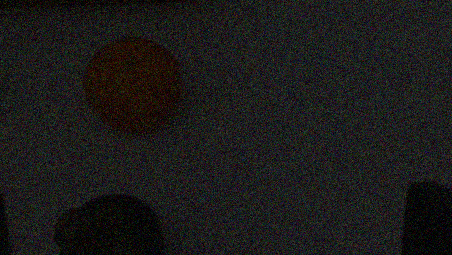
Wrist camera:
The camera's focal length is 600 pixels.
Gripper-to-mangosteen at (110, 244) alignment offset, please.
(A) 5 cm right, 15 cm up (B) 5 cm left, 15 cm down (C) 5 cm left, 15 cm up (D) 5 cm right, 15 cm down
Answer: (B)
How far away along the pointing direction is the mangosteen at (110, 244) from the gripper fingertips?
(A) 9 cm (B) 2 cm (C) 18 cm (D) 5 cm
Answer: (C)
